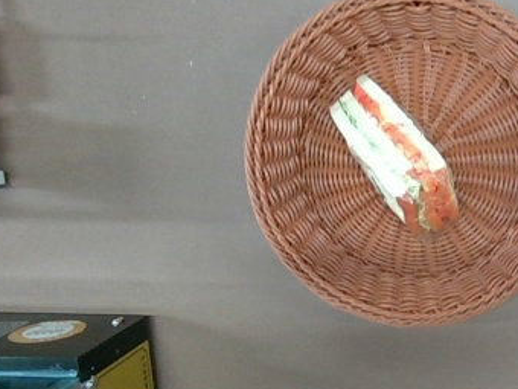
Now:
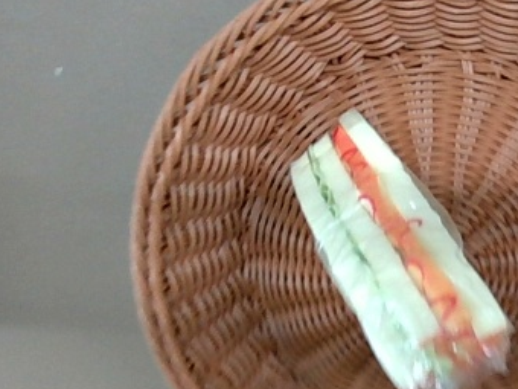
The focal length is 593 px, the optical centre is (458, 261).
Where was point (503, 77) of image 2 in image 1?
[447, 52]
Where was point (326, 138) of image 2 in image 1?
[348, 92]
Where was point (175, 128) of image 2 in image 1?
[269, 86]
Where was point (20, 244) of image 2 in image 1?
[166, 169]
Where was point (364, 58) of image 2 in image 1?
[368, 46]
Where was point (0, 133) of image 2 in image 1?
[157, 101]
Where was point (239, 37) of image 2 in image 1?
[303, 35]
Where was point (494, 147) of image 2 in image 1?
[444, 92]
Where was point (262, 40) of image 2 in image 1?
[314, 36]
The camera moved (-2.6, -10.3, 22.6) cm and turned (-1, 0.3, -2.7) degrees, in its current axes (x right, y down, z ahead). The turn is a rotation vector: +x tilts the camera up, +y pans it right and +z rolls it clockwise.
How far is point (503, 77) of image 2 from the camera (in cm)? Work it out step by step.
Match in image 1: (447, 52)
Lens distortion: small
With the camera's turn undone = (447, 52) rotated by (1, -0.3, 2.7) degrees = (454, 40)
Disparity in x = 454 - 503 = -49 px
Pixels from centre = 454 - 458 = -4 px
Depth = (focal length * move right - pixels from centre * move ahead) / disparity = (593 * (-2.6) - (-4) * 22.6) / (-49) = (-1541.8 - (-90.4)) / (-49) = -1451.4 / (-49) = 29.6 cm
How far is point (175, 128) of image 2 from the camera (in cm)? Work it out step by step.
Match in image 1: (269, 86)
Lens distortion: small
With the camera's turn undone = (269, 86) rotated by (1, -0.3, 2.7) degrees = (273, 66)
Disparity in x = 273 - 175 = 98 px
Pixels from centre = 273 - 458 = -185 px
Depth = (focal length * move right - pixels from centre * move ahead) / disparity = (593 * (-2.6) - (-185) * 22.6) / 98 = (-1541.8 - (-4181)) / 98 = 2639.2 / 98 = 26.9 cm
